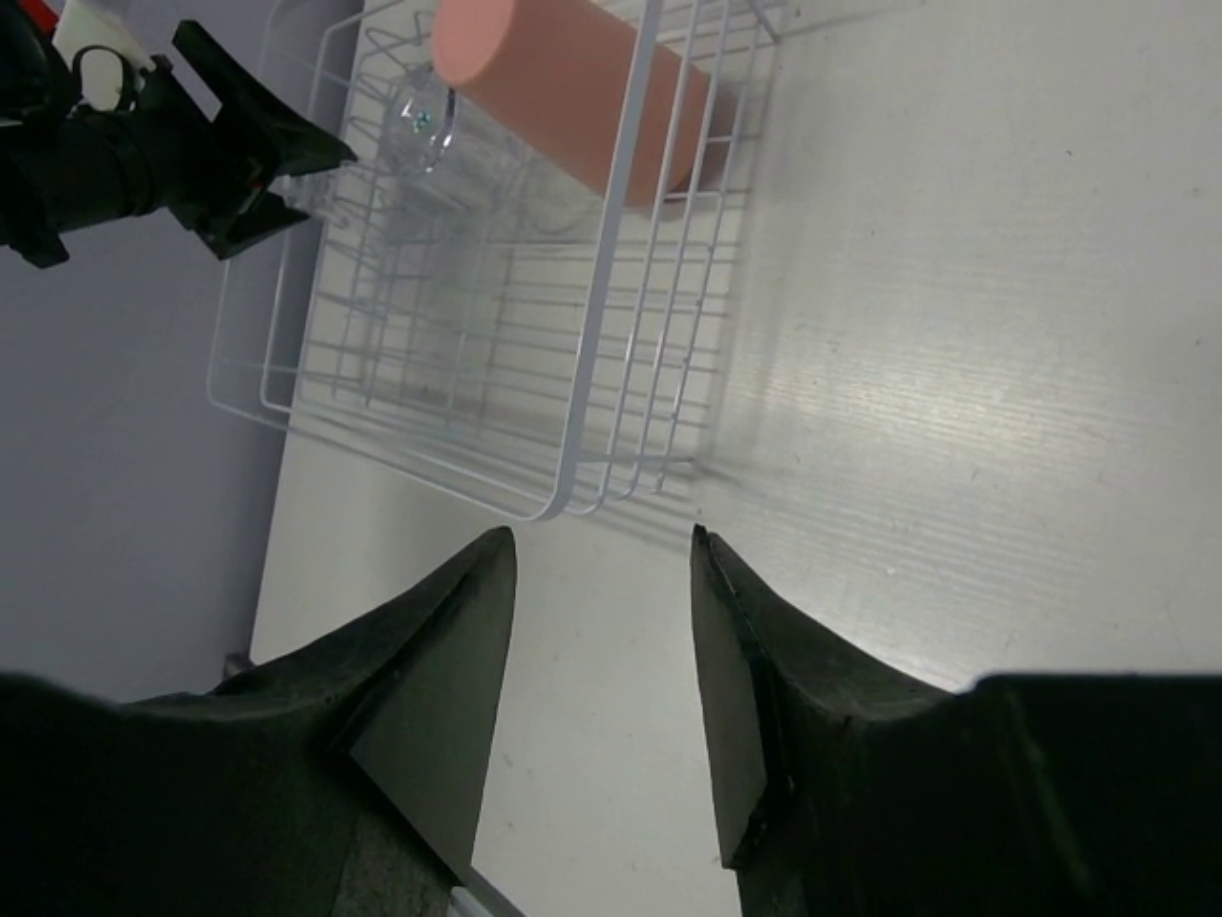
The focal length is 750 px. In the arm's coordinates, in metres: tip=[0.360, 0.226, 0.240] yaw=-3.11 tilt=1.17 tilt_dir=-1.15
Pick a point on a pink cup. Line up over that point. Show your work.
Pink cup: pixel (556, 77)
Going straight down, the gripper lands at: (972, 556)
Error right in the picture ≈ -0.124 m
Error up in the picture ≈ 0.212 m
Picture right, in the arm's axes = (cos(yaw), sin(yaw)) = (cos(-3.11), sin(-3.11)) = (-1.000, -0.032)
Picture up, in the arm's axes = (-sin(yaw), cos(yaw)) = (0.032, -1.000)
Move = error right * picture right + error up * picture up = -0.124 * (-1.000, -0.032) + 0.212 * (0.032, -1.000) = (0.131, -0.208) m
New position = tip + move = (0.360, 0.226) + (0.131, -0.208) = (0.491, 0.018) m
Length of the move = sqrt(0.131^2 + (-0.208)^2) = 0.246 m
Lined up to begin with (within 0.02 m)? 0.246 >= 0.02, so no
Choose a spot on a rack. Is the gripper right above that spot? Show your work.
Rack: pixel (592, 287)
Going straight down, the gripper lands at: (972, 556)
Error right in the picture ≈ -0.111 m
Error up in the picture ≈ 0.113 m
Picture right, in the arm's axes = (cos(yaw), sin(yaw)) = (cos(-3.11), sin(-3.11)) = (-1.000, -0.032)
Picture up, in the arm's axes = (-sin(yaw), cos(yaw)) = (0.032, -1.000)
Move = error right * picture right + error up * picture up = -0.111 * (-1.000, -0.032) + 0.113 * (0.032, -1.000) = (0.115, -0.109) m
New position = tip + move = (0.360, 0.226) + (0.115, -0.109) = (0.475, 0.117) m
Length of the move = sqrt(0.115^2 + (-0.109)^2) = 0.158 m
Lined up (within 0.02 m)? 0.158 >= 0.02, so no
